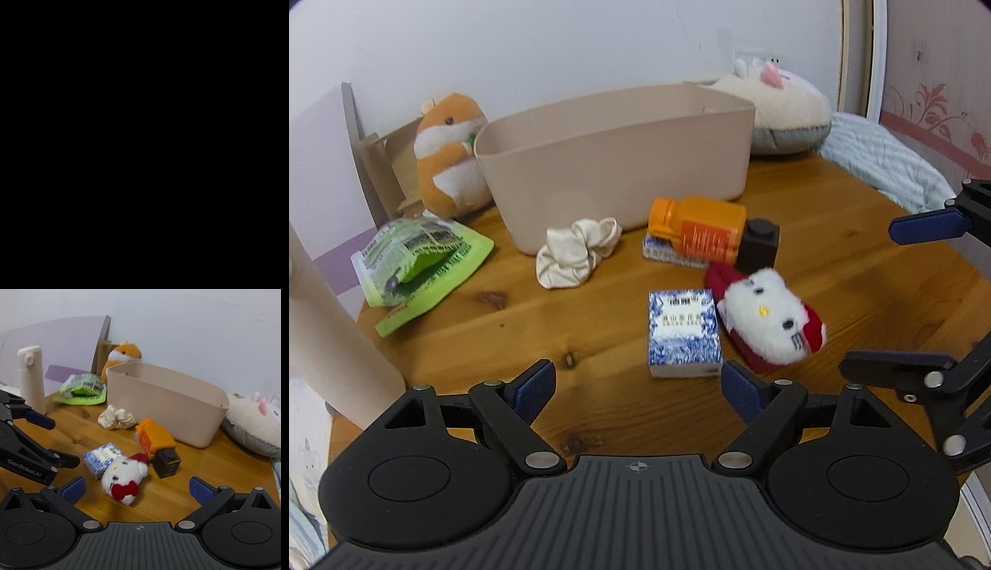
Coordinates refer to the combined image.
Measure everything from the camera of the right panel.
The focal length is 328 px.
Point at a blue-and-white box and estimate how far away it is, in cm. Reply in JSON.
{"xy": [684, 333], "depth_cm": 21.1}
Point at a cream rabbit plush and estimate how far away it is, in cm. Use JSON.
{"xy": [780, 110], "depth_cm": 38.4}
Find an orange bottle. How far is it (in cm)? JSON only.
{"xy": [697, 228], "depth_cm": 25.5}
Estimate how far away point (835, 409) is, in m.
0.078
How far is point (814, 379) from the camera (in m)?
0.197
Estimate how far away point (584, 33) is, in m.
0.469
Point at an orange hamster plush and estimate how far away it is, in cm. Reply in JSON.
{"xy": [449, 153], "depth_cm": 32.8}
